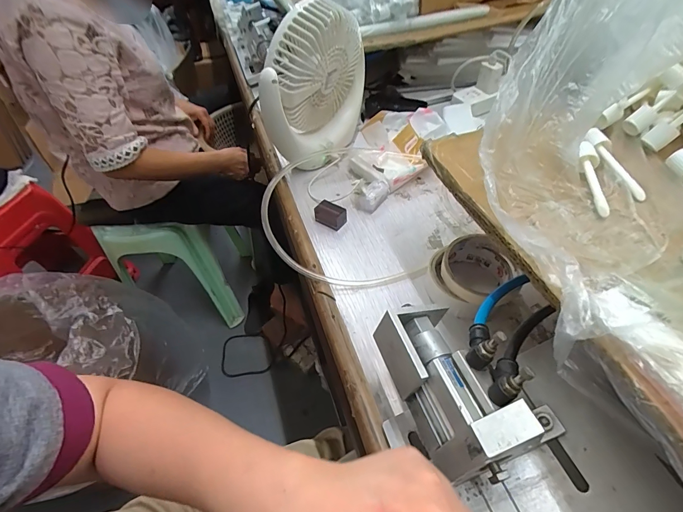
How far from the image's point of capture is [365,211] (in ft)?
1.650

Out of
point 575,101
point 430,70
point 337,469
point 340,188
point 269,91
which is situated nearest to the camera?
point 337,469

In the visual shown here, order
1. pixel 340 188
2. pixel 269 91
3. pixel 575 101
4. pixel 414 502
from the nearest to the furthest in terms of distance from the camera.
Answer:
pixel 414 502, pixel 575 101, pixel 269 91, pixel 340 188

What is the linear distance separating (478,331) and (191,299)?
141.2 centimetres

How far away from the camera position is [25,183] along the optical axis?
103.4 centimetres

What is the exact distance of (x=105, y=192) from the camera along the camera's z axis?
82.2 centimetres

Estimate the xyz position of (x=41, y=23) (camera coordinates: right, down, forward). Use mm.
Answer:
(-450, -349, 539)

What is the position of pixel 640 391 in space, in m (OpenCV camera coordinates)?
(0.148, 0.067, 0.179)

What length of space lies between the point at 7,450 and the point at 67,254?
4.796 feet

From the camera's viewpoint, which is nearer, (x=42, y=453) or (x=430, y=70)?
(x=42, y=453)

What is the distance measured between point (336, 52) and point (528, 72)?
302 mm

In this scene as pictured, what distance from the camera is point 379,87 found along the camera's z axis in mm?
764

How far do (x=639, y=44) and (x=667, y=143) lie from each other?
0.099 m

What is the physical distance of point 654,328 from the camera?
0.615 feet

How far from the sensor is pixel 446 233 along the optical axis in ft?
1.558

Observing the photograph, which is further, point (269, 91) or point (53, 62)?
point (53, 62)

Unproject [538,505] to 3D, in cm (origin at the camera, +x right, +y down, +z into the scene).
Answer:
(13.2, 16.7, 24.1)

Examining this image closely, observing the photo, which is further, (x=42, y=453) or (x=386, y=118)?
(x=386, y=118)

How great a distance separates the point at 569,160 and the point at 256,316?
1.054 metres

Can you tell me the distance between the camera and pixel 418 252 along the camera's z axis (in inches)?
17.63

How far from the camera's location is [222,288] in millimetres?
1143

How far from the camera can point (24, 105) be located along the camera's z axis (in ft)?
2.220

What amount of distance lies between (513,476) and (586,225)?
0.611 feet
